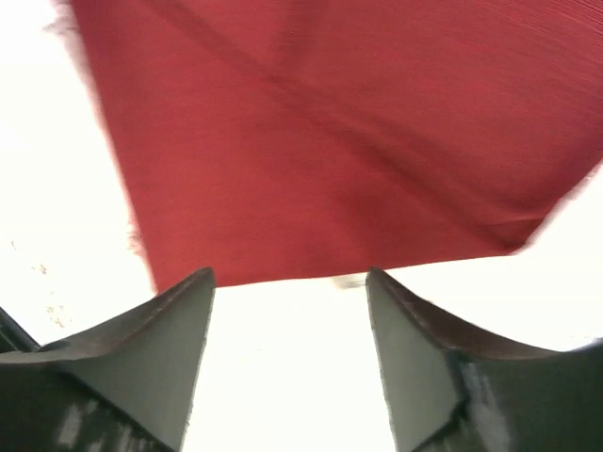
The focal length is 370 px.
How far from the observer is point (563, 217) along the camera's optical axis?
166 mm

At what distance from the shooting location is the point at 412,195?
188mm

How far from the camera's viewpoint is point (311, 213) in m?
0.214

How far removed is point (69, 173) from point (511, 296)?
1.051ft

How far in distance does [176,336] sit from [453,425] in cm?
6.9

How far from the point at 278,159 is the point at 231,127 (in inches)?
1.36

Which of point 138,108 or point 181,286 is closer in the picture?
point 181,286

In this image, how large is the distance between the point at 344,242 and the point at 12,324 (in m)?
0.401

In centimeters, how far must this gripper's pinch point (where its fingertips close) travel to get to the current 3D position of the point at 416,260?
8.1

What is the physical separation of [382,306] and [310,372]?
16.0cm

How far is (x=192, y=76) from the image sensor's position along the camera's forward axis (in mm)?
217

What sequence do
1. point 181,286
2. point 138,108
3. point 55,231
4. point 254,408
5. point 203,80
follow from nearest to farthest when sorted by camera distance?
point 181,286
point 203,80
point 138,108
point 254,408
point 55,231

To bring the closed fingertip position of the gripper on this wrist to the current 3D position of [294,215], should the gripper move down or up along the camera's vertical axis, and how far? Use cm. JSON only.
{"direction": "up", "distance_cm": 2.7}

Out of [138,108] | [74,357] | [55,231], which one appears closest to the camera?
[74,357]

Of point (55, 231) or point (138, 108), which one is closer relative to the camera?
point (138, 108)

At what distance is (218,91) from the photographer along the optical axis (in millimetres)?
213

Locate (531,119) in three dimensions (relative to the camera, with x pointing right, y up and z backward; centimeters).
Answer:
(9.8, 4.7, -15.8)

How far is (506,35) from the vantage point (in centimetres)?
15.3

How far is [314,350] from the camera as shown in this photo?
24.4 cm

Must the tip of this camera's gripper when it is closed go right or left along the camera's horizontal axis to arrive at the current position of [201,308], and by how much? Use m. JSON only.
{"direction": "left", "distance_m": 0.028}

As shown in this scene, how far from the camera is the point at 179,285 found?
122 mm

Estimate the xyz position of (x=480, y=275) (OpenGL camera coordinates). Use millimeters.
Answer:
(90, -24, -188)

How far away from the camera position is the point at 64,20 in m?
0.249

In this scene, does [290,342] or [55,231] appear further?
[55,231]

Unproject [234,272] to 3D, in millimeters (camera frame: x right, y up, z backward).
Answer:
(-47, -30, -247)

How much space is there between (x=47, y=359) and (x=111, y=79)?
22.9cm

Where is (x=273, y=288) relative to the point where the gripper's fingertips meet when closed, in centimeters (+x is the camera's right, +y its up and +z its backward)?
(-1.4, -2.0, -9.4)
